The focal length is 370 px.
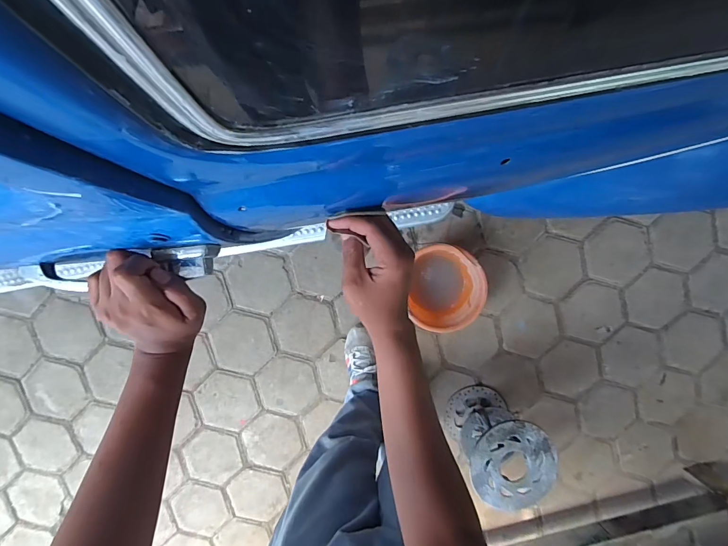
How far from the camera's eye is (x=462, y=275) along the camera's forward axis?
110.8 cm

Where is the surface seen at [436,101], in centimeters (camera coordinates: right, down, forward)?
(4.0, -9.4, 20.6)

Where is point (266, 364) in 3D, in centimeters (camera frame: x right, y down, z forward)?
(-31.2, 29.4, 119.5)

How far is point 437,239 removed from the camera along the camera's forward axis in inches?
46.26

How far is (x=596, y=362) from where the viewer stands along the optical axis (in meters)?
1.224

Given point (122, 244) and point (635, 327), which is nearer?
point (122, 244)

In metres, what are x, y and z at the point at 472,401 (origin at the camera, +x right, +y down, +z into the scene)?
(0.357, 0.423, 1.234)

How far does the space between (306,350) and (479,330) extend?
0.566m

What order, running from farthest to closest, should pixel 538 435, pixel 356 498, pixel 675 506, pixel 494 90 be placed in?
1. pixel 675 506
2. pixel 538 435
3. pixel 356 498
4. pixel 494 90

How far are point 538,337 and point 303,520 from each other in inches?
36.00

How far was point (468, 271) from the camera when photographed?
3.530 feet

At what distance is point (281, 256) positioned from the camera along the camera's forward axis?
3.738 ft

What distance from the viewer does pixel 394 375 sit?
38.0cm

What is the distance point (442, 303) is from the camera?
1118mm

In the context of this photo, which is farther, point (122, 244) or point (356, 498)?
point (356, 498)

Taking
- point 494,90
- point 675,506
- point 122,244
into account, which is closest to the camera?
point 494,90

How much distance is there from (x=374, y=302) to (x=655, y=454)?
1.461m

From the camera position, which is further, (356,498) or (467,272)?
(467,272)

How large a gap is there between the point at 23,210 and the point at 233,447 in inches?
47.42

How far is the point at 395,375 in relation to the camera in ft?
1.249

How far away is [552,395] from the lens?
4.098 ft

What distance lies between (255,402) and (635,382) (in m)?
1.240

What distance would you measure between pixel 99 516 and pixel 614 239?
1336 millimetres
